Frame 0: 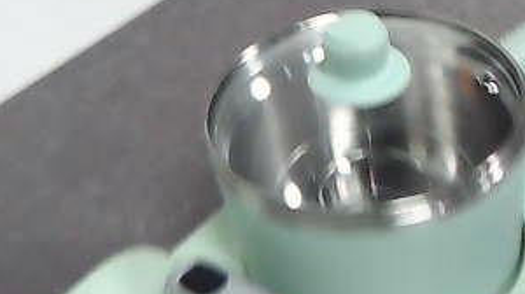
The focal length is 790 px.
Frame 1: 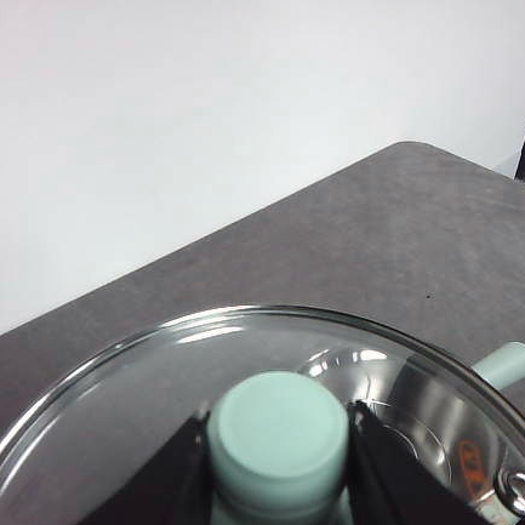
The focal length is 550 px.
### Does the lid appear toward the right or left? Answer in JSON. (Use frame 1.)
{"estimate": "left"}

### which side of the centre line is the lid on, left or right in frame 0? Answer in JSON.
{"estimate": "right"}

